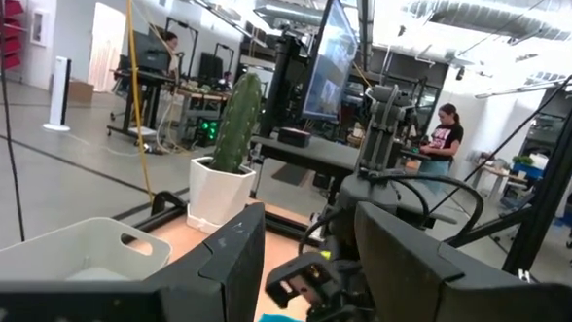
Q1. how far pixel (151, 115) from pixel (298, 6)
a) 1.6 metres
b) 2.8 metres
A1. b

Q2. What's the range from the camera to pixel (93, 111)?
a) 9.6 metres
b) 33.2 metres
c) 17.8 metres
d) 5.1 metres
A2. d

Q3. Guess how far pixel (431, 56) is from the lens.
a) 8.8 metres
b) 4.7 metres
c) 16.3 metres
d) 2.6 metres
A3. b

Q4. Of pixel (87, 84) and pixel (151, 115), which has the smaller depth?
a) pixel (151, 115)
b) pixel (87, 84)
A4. a

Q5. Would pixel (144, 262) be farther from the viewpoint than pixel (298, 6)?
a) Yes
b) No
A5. b

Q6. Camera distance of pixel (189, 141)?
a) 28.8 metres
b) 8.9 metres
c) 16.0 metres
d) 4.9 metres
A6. d

